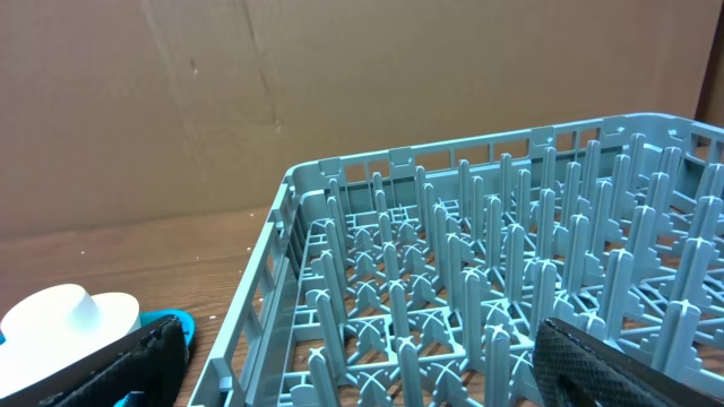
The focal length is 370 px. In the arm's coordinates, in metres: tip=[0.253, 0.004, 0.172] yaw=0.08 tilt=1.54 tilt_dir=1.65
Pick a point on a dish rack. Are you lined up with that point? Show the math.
Dish rack: at (436, 243)
Where the gripper would land if lowered vertically: below the picture
Error right in the picture ≈ 0.057 m
Error up in the picture ≈ 0.247 m
Picture right, in the arm's axes = (cos(yaw), sin(yaw)) = (cos(0.08), sin(0.08)) = (0.997, 0.080)
Picture up, in the arm's axes = (-sin(yaw), cos(yaw)) = (-0.080, 0.997)
Move = error right × picture right + error up × picture up = 0.057 × (0.997, 0.080) + 0.247 × (-0.080, 0.997) = (0.037, 0.251) m
Goal = tip + move = (0.253, 0.004) + (0.037, 0.251) = (0.290, 0.255) m
Length of the move = √(0.037² + 0.251²) = 0.254 m
Lined up (within 0.02 m)? 0.254 ≥ 0.02, so no
